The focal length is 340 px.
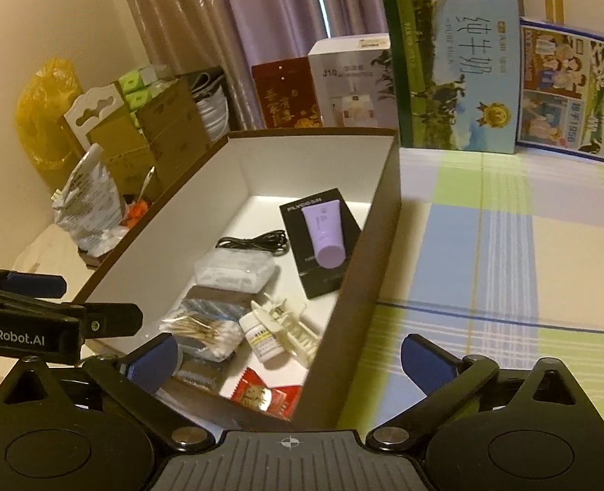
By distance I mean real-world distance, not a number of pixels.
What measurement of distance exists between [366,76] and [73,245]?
119.5 cm

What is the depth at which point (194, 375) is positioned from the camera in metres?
0.300

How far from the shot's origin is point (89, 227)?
96.0 cm

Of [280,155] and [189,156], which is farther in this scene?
[189,156]

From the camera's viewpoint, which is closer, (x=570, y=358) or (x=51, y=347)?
(x=51, y=347)

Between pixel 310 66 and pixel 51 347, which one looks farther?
pixel 310 66

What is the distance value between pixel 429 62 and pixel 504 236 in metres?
0.270

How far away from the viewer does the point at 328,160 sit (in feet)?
1.430

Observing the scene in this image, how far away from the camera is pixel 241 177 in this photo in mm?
508

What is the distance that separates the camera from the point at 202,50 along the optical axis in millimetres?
1478

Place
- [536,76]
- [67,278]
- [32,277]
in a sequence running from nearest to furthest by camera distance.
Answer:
[32,277]
[536,76]
[67,278]

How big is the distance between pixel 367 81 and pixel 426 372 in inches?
19.27

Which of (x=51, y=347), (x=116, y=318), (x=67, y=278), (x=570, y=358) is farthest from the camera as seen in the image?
(x=67, y=278)

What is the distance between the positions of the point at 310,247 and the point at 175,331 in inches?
6.36

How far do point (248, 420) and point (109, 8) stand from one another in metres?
2.040

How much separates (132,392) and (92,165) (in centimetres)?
110.9

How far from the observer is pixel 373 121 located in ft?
1.759

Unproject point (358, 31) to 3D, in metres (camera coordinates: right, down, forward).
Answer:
(0.233, -0.862, 1.177)

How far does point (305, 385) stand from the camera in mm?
176

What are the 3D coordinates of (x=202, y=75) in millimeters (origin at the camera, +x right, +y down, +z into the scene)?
(-430, -747, 1330)

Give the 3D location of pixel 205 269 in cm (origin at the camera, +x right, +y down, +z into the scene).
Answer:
(-11.1, 2.8, 38.6)

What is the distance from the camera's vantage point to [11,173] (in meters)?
1.075

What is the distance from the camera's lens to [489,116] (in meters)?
0.454
